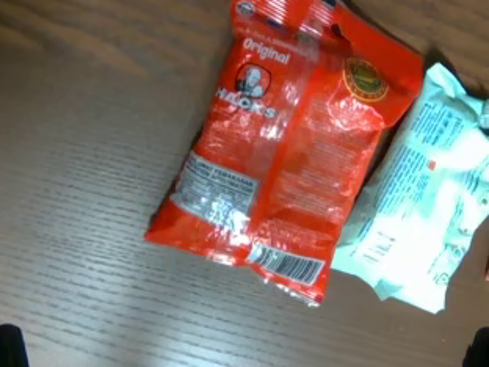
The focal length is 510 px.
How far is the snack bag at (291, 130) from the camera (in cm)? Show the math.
Real size: about 15.0 cm
Edges: (240, 264), (341, 4)
Size in pixels = sqrt((341 - 240)^2 + (264 - 4)^2) = 279 px
Depth = focal length * real size / size in pixels = 510 * 15.0 / 279 = 27.4 cm
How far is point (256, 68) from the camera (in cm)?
25.4
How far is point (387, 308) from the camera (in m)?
0.33
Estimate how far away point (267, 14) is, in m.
0.26
